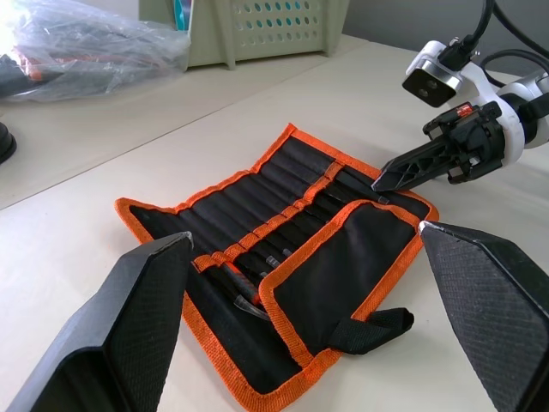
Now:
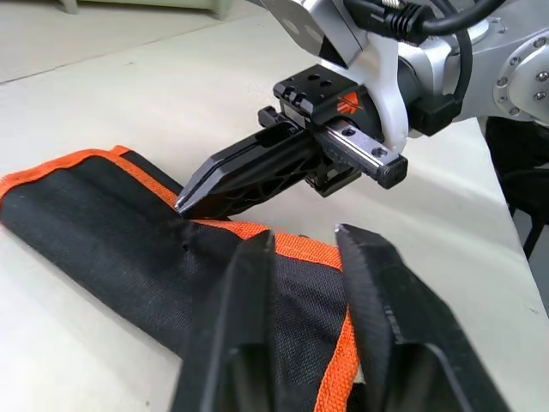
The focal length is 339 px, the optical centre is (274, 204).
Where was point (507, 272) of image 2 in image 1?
out of view
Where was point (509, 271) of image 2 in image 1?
out of view
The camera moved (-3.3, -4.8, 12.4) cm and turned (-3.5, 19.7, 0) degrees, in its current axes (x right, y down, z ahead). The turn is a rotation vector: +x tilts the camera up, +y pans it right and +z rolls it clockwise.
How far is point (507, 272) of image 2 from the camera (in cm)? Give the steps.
Match in image 1: out of view, so can't triangulate
Depth by eye ≈ 23.9 cm
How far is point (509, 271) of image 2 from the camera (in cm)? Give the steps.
Match in image 1: out of view, so can't triangulate
Depth by eye ≈ 24.0 cm
